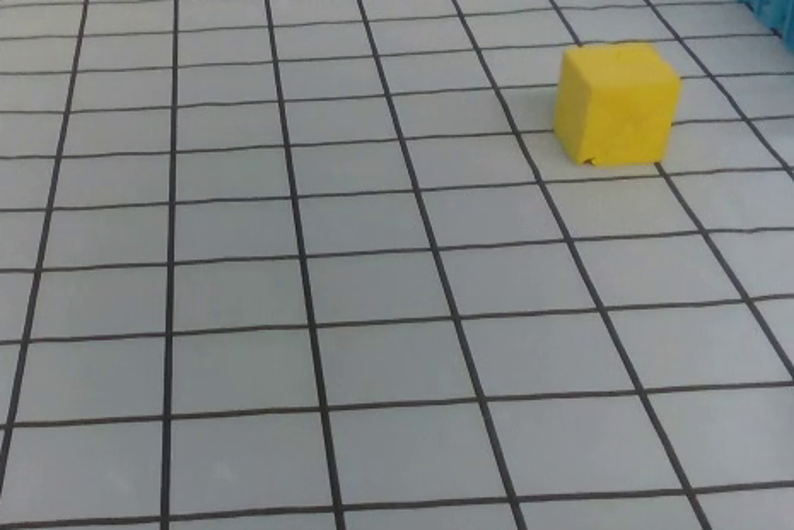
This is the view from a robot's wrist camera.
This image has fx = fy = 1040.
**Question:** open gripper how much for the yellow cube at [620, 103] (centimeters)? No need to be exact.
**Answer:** 5 centimeters

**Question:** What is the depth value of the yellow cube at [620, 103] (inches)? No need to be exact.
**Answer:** 17 inches

